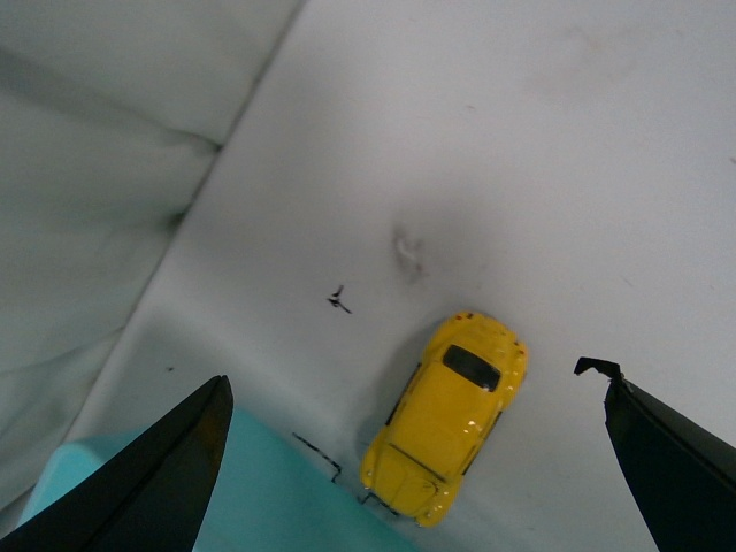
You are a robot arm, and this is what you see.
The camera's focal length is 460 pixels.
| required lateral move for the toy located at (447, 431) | Right |
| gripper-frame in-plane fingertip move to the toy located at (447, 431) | Right by 3 cm / down by 8 cm |
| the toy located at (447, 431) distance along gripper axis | 6 cm |
